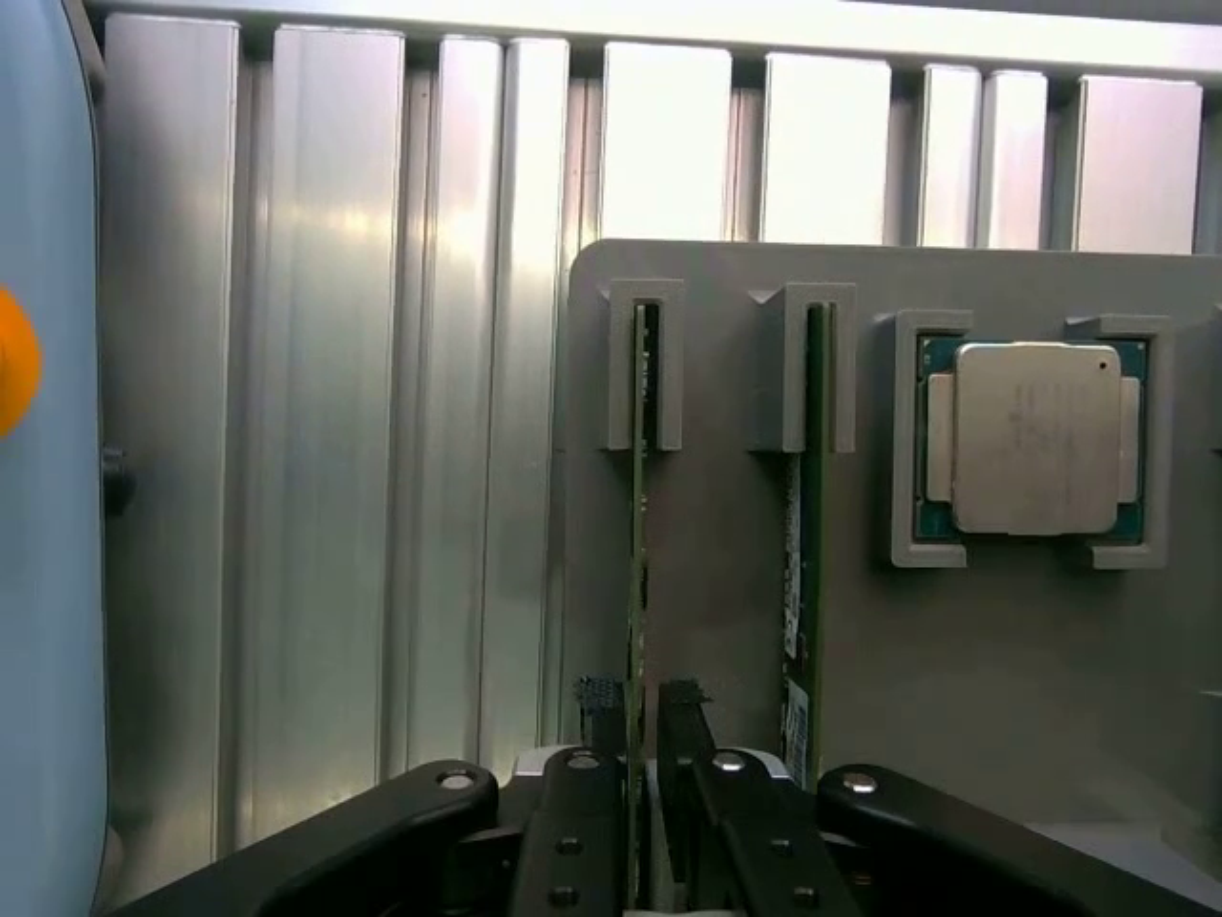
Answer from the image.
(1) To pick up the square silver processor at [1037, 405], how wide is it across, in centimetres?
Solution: 4cm.
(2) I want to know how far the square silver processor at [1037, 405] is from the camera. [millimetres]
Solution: 166mm.
